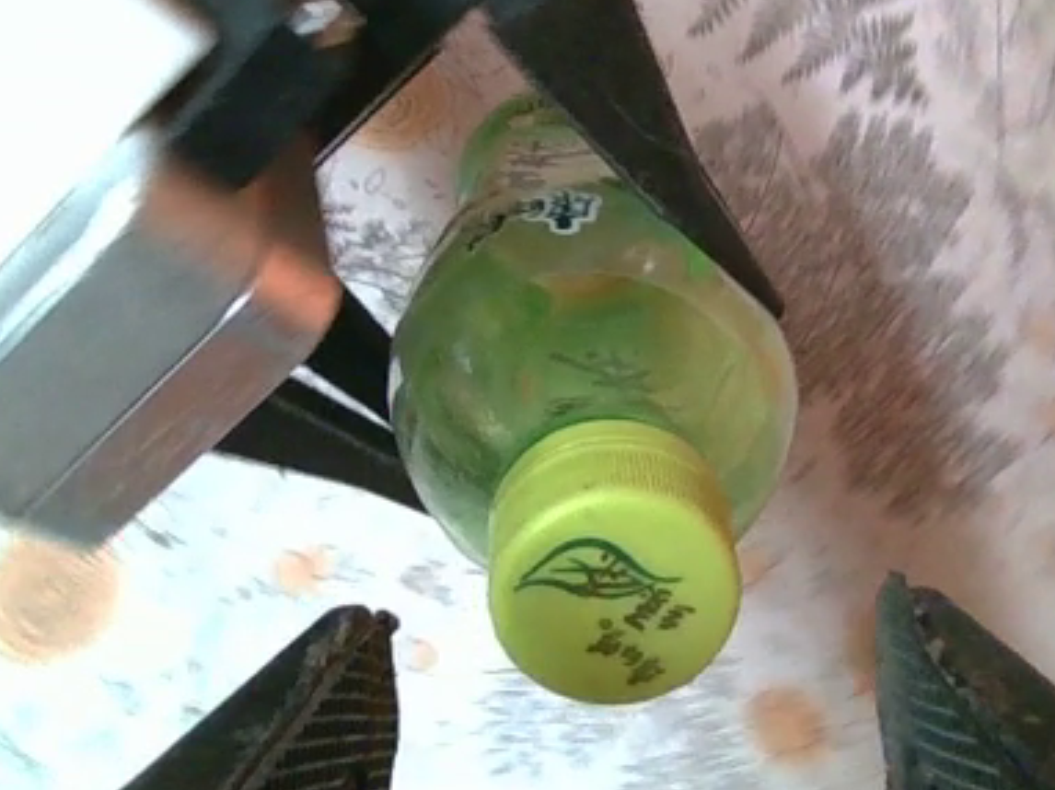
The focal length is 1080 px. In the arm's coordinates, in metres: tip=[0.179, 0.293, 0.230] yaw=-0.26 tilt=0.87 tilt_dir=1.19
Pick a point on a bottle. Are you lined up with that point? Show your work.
Bottle: at (595, 399)
Where the gripper would land, going straight down: (600, 664)
Gap right in the image ≈ 0.001 m
Gap up in the image ≈ 0.034 m
Image right, in the arm's axes = (cos(yaw), sin(yaw)) = (cos(-0.26), sin(-0.26)) = (0.966, -0.257)
Image up, in the arm's axes = (-sin(yaw), cos(yaw)) = (0.257, 0.966)
Move = gap right × image right + gap up × image up = 0.001 × (0.966, -0.257) + 0.034 × (0.257, 0.966) = (0.010, 0.033) m
Target = tip + move = (0.179, 0.293) + (0.010, 0.033) = (0.189, 0.326) m
Length of the move = √(0.010² + 0.033²) = 0.034 m
Lined up (within 0.02 m)? 0.034 ≥ 0.02, so no
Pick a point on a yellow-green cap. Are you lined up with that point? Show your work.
Yellow-green cap: at (614, 567)
Where the gripper would land, going straight down: (600, 664)
Gap right in the image ≈ 0.002 m
Gap up in the image ≈ 0.010 m
Image right, in the arm's axes = (cos(yaw), sin(yaw)) = (cos(-0.26), sin(-0.26)) = (0.966, -0.257)
Image up, in the arm's axes = (-sin(yaw), cos(yaw)) = (0.257, 0.966)
Move = gap right × image right + gap up × image up = 0.002 × (0.966, -0.257) + 0.010 × (0.257, 0.966) = (0.005, 0.009) m
Target = tip + move = (0.179, 0.293) + (0.005, 0.009) = (0.184, 0.302) m
Length of the move = √(0.005² + 0.009²) = 0.010 m
Lined up (within 0.02 m)? 0.010 < 0.02, so yes
